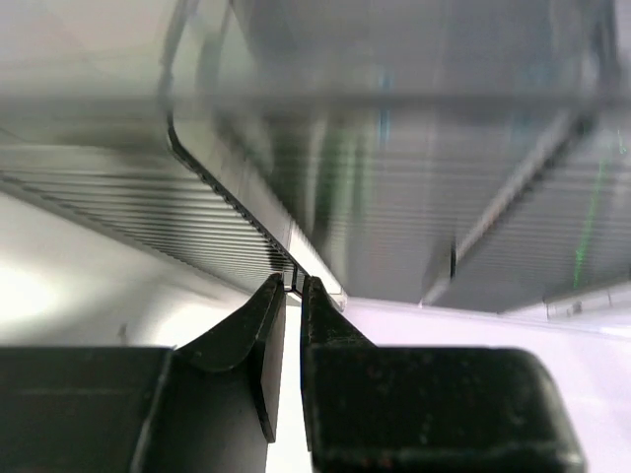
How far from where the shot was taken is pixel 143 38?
7.2 centimetres

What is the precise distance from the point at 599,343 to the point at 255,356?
776 millimetres

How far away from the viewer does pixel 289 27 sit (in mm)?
73

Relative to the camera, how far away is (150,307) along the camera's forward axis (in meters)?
0.174

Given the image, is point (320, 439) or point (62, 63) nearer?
point (320, 439)

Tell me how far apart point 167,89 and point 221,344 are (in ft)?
0.169

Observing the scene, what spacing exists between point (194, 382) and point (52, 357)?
1.5 centimetres

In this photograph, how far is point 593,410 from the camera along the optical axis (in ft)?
2.042

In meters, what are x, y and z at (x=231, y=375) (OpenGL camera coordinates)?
(-0.010, -0.018, -0.051)

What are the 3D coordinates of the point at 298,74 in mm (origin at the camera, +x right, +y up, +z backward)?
(-2, 31, -72)

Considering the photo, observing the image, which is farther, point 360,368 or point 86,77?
point 86,77

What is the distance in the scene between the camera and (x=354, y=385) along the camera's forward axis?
0.032 m

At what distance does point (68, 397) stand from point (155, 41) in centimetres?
6.6

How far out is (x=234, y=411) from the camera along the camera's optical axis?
0.183ft

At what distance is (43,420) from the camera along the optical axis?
0.031 meters

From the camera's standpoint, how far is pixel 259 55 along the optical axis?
0.239ft
